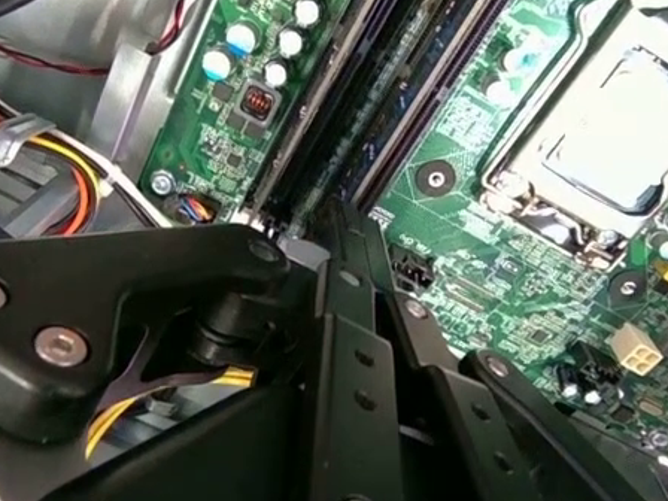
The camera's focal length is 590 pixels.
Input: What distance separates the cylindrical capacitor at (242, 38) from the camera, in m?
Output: 0.158
